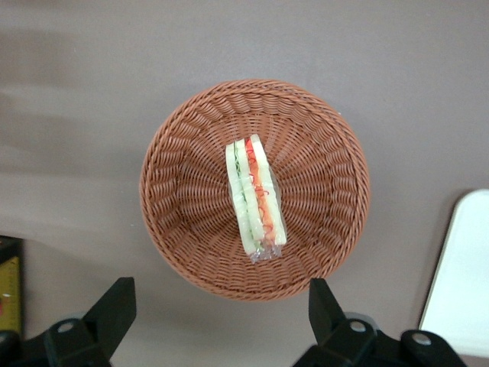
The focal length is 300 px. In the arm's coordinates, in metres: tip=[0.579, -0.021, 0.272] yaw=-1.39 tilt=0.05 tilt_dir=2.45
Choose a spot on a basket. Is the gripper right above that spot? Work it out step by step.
Basket: at (169, 192)
Where the gripper would land: (241, 202)
Gap right in the image ≈ -0.104 m
Gap up in the image ≈ -0.004 m
Image right, in the arm's axes = (cos(yaw), sin(yaw)) = (cos(-1.39), sin(-1.39)) = (0.180, -0.984)
Image up, in the arm's axes = (-sin(yaw), cos(yaw)) = (0.984, 0.180)
Move = gap right × image right + gap up × image up = -0.104 × (0.180, -0.984) + (-0.004) × (0.984, 0.180) = (-0.023, 0.102) m
New position = tip + move = (0.579, -0.021) + (-0.023, 0.102) = (0.556, 0.081) m
Length of the move = √((-0.023)² + 0.102²) = 0.105 m
Lined up (within 0.02 m)? 0.105 ≥ 0.02, so no
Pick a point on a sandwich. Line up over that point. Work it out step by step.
Sandwich: at (257, 198)
Where the gripper would land: (241, 202)
Gap right in the image ≈ 0.018 m
Gap up in the image ≈ 0.004 m
Image right, in the arm's axes = (cos(yaw), sin(yaw)) = (cos(-1.39), sin(-1.39)) = (0.180, -0.984)
Image up, in the arm's axes = (-sin(yaw), cos(yaw)) = (0.984, 0.180)
Move = gap right × image right + gap up × image up = 0.018 × (0.180, -0.984) + 0.004 × (0.984, 0.180) = (0.007, -0.017) m
New position = tip + move = (0.579, -0.021) + (0.007, -0.017) = (0.586, -0.038) m
Length of the move = √(0.007² + (-0.017)²) = 0.018 m
Lined up before moving (within 0.02 m)? 0.018 < 0.02, so yes
